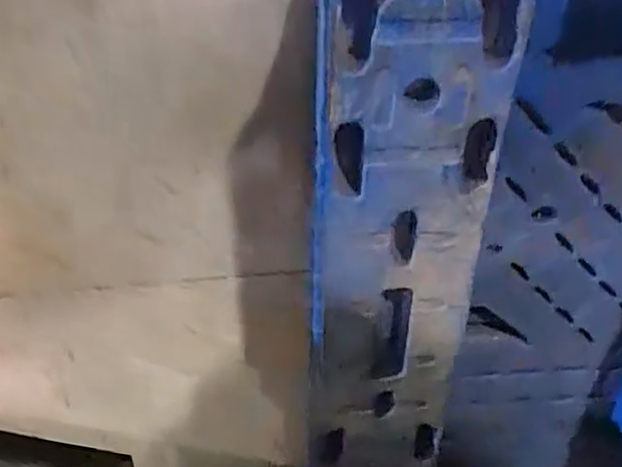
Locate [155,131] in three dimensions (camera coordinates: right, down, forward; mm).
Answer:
(-156, -102, 762)

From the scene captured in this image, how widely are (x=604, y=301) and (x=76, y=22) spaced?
656 mm

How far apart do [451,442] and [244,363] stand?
322 millimetres

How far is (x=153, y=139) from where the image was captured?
76.8 cm

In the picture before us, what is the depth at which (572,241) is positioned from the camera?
33.02 inches

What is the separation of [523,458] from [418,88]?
2.247ft

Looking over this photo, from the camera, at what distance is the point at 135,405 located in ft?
3.224

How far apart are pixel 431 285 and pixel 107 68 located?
363 mm

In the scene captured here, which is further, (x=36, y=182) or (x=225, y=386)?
(x=225, y=386)

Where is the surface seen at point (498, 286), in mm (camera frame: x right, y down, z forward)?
(223, 64, 882)

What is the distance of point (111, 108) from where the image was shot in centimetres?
73.9

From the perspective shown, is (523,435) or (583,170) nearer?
(583,170)

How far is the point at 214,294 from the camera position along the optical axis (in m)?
0.916

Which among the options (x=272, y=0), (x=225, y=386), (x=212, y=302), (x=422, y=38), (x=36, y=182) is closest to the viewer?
(x=422, y=38)

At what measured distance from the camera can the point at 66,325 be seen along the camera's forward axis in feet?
2.899

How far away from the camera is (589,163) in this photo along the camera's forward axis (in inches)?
30.69

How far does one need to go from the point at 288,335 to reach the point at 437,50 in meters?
0.508

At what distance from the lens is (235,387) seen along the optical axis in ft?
3.366

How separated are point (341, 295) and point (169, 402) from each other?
1.315 feet

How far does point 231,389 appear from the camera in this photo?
102.8 centimetres

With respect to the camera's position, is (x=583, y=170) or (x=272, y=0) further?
(x=583, y=170)

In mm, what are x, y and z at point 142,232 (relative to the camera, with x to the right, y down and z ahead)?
(-187, -1, 836)

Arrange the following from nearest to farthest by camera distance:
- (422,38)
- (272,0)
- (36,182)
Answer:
1. (422,38)
2. (272,0)
3. (36,182)
